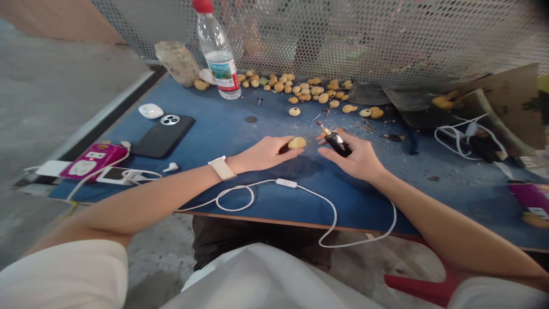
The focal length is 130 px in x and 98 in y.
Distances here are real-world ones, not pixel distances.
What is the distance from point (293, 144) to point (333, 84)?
1.099ft

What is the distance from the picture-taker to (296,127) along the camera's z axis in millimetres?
361

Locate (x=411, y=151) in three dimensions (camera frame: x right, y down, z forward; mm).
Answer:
(355, -17, 340)

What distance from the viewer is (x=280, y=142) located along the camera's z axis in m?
0.32

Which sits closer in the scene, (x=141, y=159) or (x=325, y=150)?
(x=325, y=150)

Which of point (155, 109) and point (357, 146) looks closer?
point (357, 146)

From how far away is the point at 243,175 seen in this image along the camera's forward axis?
0.29 meters

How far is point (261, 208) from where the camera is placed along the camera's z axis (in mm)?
261

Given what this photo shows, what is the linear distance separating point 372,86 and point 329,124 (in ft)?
0.91

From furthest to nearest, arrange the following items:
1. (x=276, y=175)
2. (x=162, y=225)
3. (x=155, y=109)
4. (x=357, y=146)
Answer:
(x=162, y=225)
(x=155, y=109)
(x=276, y=175)
(x=357, y=146)

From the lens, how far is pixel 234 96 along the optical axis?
1.298 ft

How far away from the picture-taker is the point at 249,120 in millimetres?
366

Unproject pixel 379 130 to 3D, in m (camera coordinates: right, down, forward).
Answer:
(0.295, -0.095, 0.367)

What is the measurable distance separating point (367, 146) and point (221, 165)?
0.842 ft

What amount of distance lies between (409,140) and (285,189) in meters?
0.38

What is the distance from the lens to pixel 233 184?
0.28 metres

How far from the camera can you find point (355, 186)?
0.28 metres

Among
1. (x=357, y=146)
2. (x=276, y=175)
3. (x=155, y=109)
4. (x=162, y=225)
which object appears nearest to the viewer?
(x=357, y=146)

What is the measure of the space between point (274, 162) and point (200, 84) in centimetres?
39.6

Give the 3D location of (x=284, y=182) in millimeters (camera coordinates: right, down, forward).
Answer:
(25, 71, 273)

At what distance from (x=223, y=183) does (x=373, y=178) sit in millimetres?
287

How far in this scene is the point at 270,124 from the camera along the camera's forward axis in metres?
0.36
